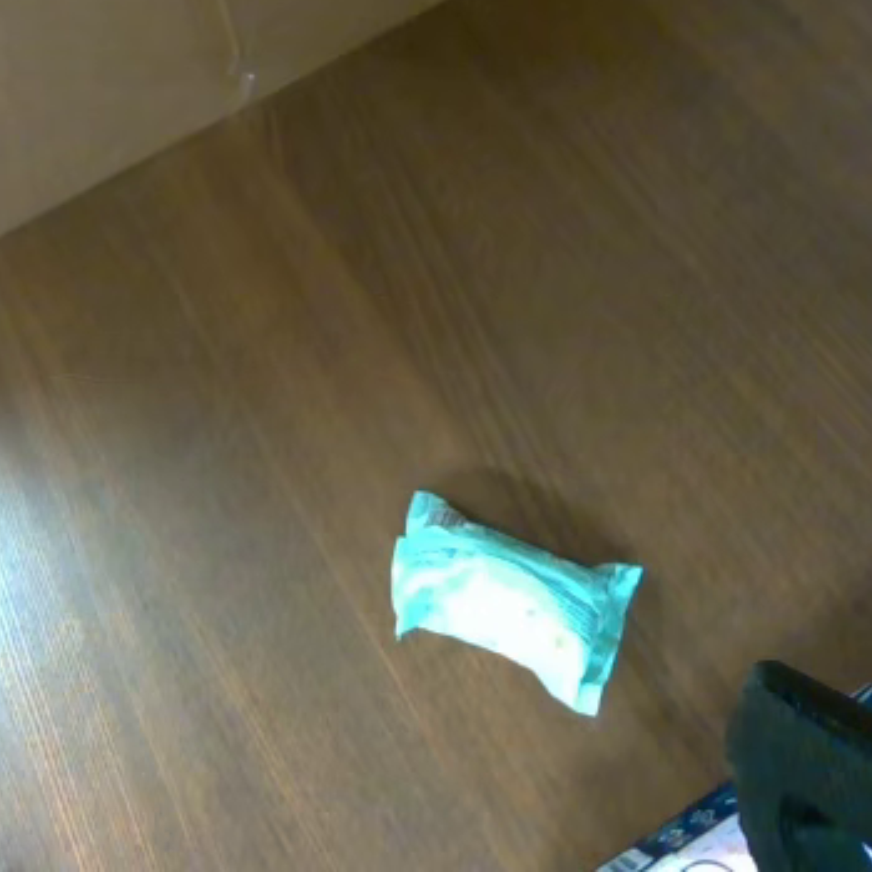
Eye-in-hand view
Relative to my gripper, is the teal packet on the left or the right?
right
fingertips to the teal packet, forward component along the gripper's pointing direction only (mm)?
244 mm
